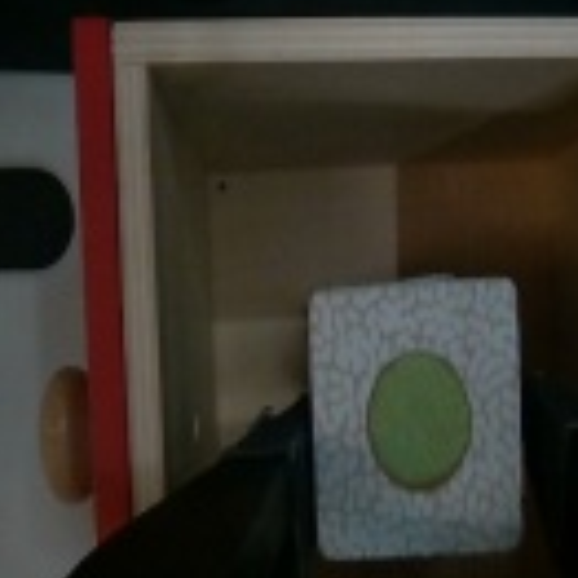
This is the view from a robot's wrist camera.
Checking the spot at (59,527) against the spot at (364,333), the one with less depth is the spot at (364,333).
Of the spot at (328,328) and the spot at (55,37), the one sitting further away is the spot at (55,37).
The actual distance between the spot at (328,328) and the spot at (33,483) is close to 14.4 centimetres.
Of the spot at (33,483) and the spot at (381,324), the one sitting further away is the spot at (33,483).
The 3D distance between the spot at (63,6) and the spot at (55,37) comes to 0.8 centimetres.
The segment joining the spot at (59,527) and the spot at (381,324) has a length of 14.9 centimetres.
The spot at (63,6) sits 22.8 centimetres from the camera.
